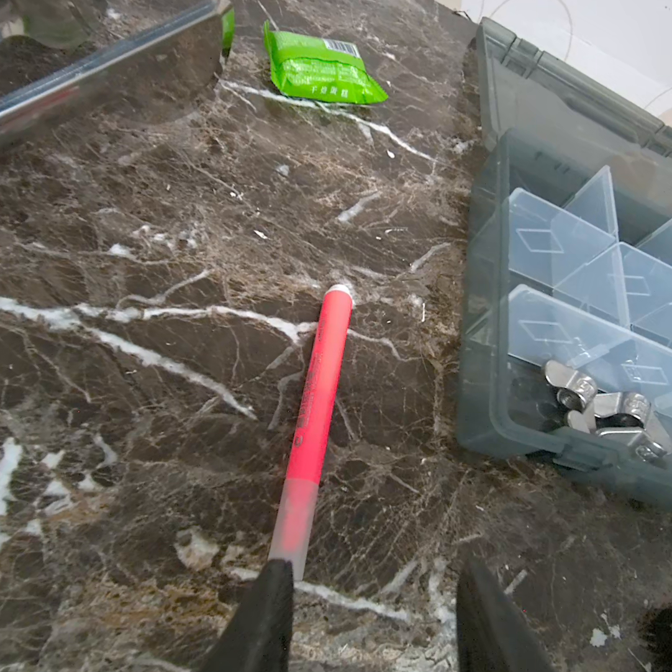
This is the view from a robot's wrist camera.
With depth held fixed, what translation aligns the gripper with the small green packet?
1. right by 0.03 meters, down by 0.12 meters
2. right by 0.03 meters, up by 0.12 meters
3. left by 0.03 meters, down by 0.12 meters
4. left by 0.03 meters, up by 0.12 meters
-> 4.
How big is the sideways gap from the hand to the red pen, and which way?
1. right by 0.03 meters
2. left by 0.03 meters
-> 2.
Suppose you drive the end effector forward by 0.6 meters. Would you still come up short of the small green packet?
1. Yes
2. No
-> 2.
What is the remaining forward travel for the fingers to reach the red pen?
1. 0.10 meters
2. 0.07 meters
-> 2.
